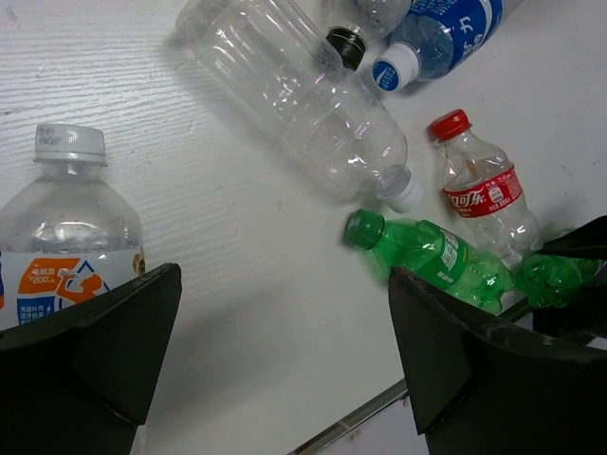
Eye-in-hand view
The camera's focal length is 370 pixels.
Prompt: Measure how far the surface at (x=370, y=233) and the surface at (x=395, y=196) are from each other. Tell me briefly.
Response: 0.035 m

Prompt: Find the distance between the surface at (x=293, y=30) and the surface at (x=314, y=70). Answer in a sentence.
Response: It's about 0.030 m.

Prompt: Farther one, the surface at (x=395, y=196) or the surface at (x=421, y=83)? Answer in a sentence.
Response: The surface at (x=421, y=83) is deeper.

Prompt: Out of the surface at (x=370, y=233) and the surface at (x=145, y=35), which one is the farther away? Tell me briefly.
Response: The surface at (x=370, y=233).

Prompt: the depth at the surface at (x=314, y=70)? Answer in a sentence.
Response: It's about 0.262 m away.

